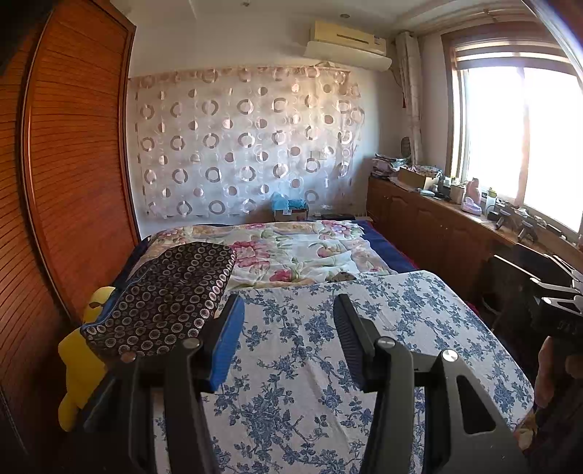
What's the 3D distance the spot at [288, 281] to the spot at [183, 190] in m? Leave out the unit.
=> 1.48
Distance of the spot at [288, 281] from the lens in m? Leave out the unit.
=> 0.89
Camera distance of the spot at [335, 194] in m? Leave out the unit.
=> 2.15
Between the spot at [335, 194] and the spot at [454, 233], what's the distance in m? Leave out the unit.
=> 1.23
